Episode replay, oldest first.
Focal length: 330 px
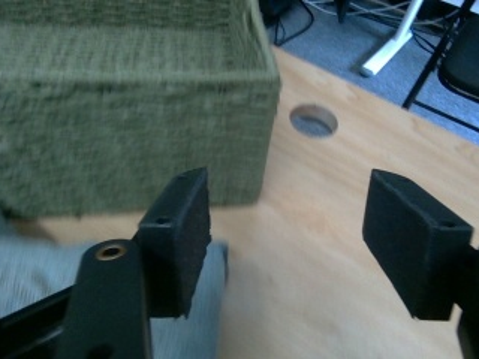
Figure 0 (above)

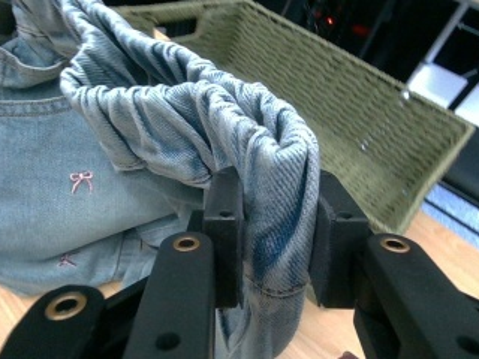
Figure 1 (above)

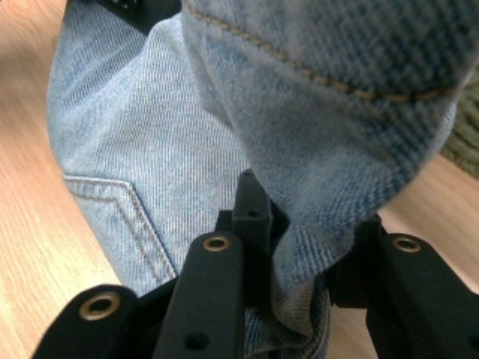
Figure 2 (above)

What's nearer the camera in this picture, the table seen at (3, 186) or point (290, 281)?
Point (290, 281) is closer.
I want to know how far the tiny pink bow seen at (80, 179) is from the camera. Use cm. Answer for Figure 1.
The camera is 20.7 centimetres from the tiny pink bow seen at (80, 179).
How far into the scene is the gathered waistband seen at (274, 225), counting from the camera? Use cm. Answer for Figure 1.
Somewhere near 9.3 centimetres.
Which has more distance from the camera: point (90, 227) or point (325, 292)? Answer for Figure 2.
Farther: point (90, 227)
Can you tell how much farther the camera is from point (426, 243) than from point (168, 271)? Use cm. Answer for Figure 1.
33.1 centimetres more distance.
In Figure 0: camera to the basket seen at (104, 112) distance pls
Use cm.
That's 17.6 centimetres.
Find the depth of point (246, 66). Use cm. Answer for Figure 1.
It's 56.1 centimetres away.
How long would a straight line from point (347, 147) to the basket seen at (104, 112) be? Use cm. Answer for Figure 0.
Close to 21.9 centimetres.
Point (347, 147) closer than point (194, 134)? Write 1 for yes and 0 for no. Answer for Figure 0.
0
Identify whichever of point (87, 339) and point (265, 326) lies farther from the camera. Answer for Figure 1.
Looks like point (265, 326).
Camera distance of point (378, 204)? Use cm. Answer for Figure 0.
9.2 centimetres.
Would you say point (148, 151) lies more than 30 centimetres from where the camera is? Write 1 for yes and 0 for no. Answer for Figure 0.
0
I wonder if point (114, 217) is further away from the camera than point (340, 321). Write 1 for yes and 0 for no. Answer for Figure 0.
1
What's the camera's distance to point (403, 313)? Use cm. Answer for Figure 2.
5.7 centimetres, roughly.
